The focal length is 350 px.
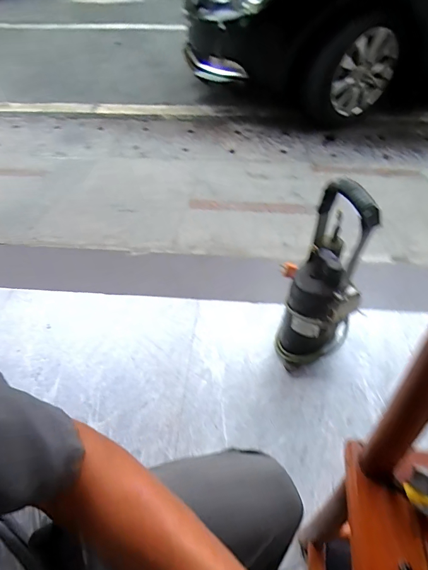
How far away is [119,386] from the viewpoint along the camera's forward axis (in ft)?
2.928

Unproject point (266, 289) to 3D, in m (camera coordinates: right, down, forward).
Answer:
(0.186, 0.017, 1.268)

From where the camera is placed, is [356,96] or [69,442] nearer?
[69,442]

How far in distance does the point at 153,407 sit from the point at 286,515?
456mm

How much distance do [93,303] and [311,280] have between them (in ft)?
2.130

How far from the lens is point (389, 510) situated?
0.353m

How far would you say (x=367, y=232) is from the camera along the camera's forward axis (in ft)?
2.024

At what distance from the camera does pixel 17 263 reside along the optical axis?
125.6 cm

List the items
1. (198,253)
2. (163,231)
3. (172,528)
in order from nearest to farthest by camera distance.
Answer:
(172,528), (198,253), (163,231)

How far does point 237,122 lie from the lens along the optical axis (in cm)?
209.3

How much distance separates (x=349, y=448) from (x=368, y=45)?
6.683ft

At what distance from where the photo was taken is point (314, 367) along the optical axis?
91.3 centimetres

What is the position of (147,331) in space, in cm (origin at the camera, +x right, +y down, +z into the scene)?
(-18.7, 13.0, 99.4)

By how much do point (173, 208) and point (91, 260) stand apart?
0.457 metres

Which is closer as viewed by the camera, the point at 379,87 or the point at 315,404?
the point at 315,404

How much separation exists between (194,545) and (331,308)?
21.30 inches

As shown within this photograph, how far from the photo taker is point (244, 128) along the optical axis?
6.697 ft

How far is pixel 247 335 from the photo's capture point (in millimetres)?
977

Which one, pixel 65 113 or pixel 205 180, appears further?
pixel 65 113

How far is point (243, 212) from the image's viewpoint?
153.0cm

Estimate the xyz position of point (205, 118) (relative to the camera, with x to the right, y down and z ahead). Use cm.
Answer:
(-5.2, -101.7, 216.1)

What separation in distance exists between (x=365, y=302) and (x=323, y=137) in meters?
1.263

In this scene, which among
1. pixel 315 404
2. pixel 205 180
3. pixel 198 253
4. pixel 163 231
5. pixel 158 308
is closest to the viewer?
pixel 315 404
